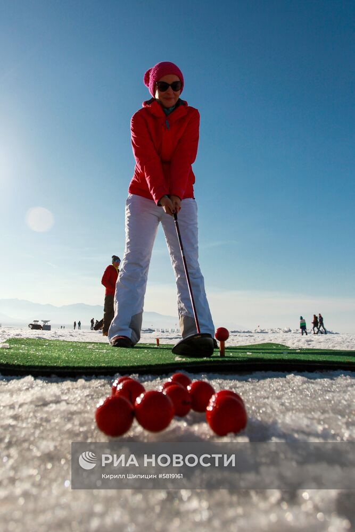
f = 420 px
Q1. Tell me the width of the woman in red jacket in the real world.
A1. about 43 cm

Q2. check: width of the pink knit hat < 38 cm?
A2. yes

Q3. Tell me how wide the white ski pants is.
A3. about 49 cm

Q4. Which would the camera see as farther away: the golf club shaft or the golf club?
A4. the golf club shaft

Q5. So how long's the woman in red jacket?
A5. about 180 cm

